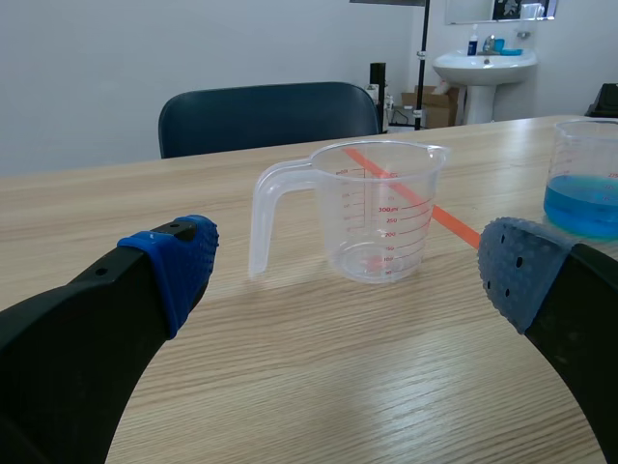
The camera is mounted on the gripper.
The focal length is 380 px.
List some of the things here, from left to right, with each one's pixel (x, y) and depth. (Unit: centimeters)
dark blue chair: [233, 119], 72.6 cm
clear plastic measuring cup: [376, 198], 23.0 cm
cardboard box: [441, 110], 214.6 cm
soap bottle: [472, 44], 210.4 cm
white pedestal sink: [481, 75], 196.0 cm
metal faucet: [489, 48], 210.8 cm
clear plastic measuring cup: [581, 197], 31.8 cm

